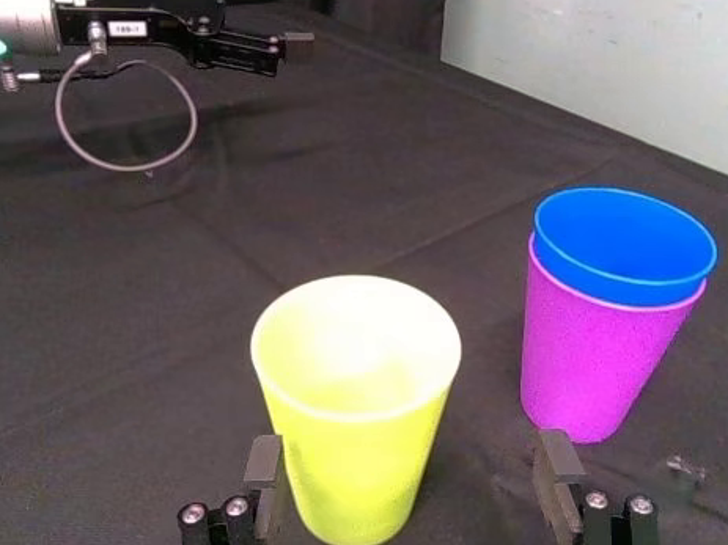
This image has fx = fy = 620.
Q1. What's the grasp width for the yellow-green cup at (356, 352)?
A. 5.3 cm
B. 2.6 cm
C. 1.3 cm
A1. A

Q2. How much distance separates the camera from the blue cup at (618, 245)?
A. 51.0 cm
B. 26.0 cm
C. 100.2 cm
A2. B

